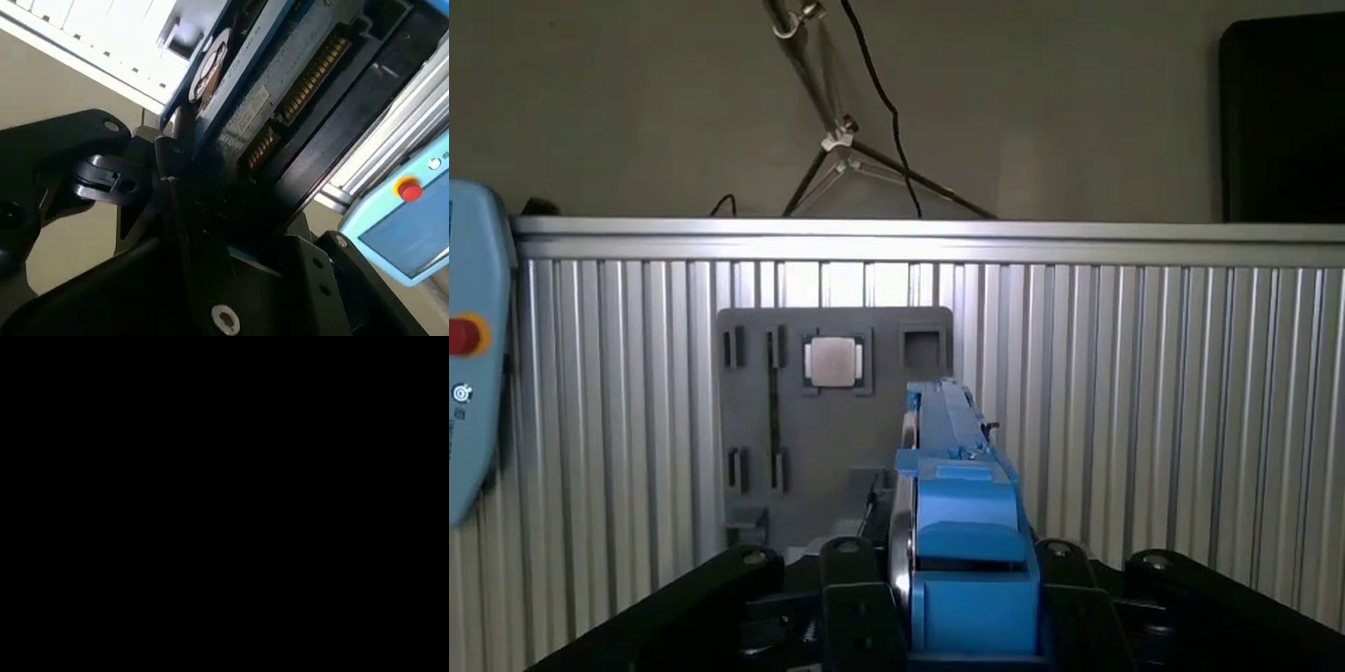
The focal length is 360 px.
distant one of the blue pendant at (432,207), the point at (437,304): the point at (437,304)
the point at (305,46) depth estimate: 0.10 m
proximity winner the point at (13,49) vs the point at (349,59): the point at (349,59)
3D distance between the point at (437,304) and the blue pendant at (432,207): 0.56 m
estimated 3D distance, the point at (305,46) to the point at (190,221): 0.05 m
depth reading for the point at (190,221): 0.08 m
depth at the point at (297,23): 0.11 m
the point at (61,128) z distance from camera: 0.09 m
